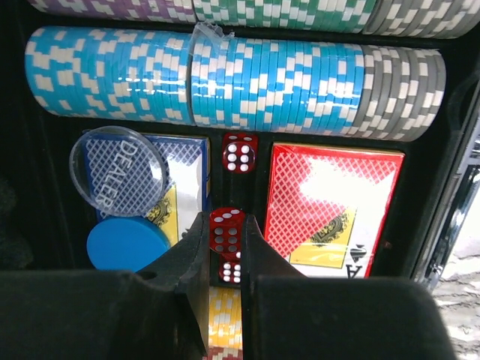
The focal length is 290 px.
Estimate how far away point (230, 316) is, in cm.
17.7
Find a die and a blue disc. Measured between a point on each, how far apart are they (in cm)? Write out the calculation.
Die: pixel (241, 146), depth ≈ 14.8 cm
Blue disc: pixel (121, 243), depth ≈ 17.0 cm
Difference across the image ≈ 8.8 cm
Depth difference = 17.0 - 14.8 = 2.2 cm
Distance = √(difference across the image² + depth difference²) = √(8.8² + 2.2²) = 9.1 cm
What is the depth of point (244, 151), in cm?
14.7
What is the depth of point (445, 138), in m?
0.127
